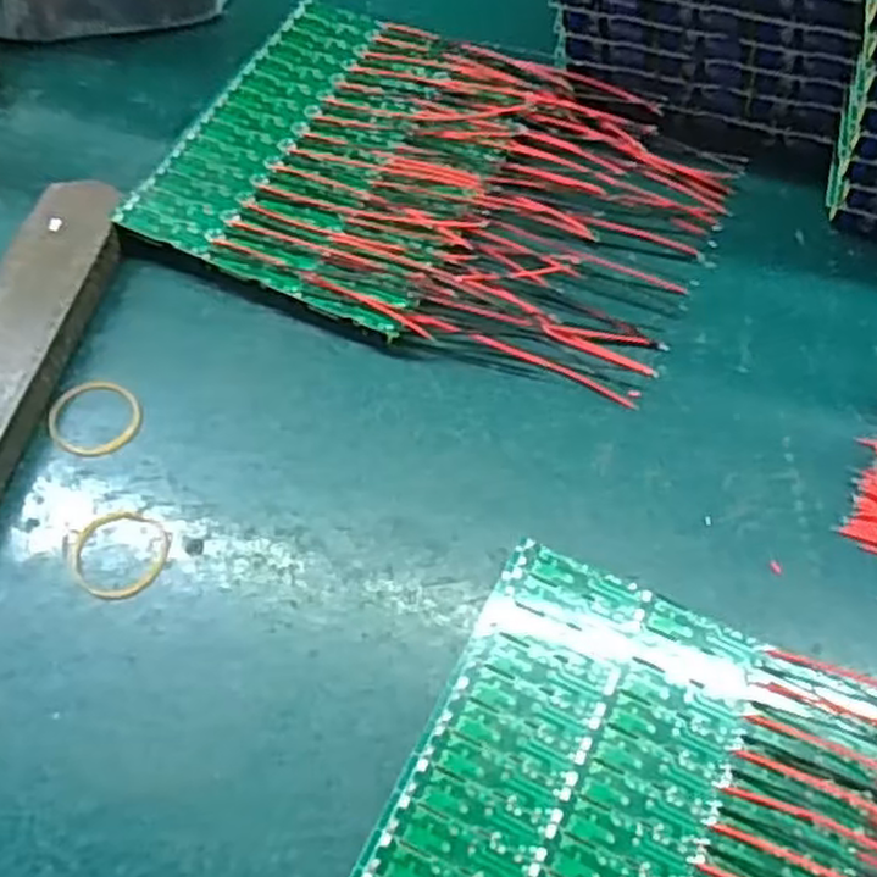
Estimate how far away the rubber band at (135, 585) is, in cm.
30.6
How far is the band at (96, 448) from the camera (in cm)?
33.0
